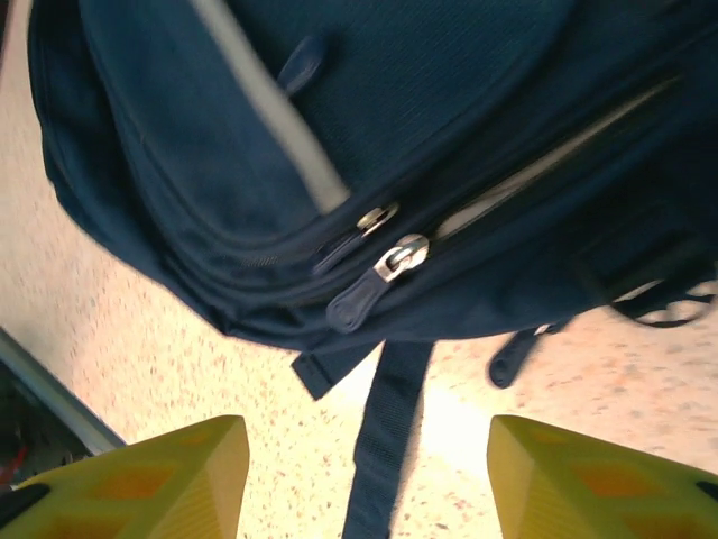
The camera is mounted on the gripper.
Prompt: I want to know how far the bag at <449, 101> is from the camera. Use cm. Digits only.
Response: 12.4

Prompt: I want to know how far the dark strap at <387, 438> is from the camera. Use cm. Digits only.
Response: 21.1

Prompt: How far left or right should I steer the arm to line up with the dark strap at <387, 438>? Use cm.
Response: 1.1 to the right

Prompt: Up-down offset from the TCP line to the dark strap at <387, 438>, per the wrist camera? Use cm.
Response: 9.2 down

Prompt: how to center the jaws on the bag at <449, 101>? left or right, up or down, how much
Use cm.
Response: 2.3 to the right, 6.1 up

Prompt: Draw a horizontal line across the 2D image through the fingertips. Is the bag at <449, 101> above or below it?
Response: above

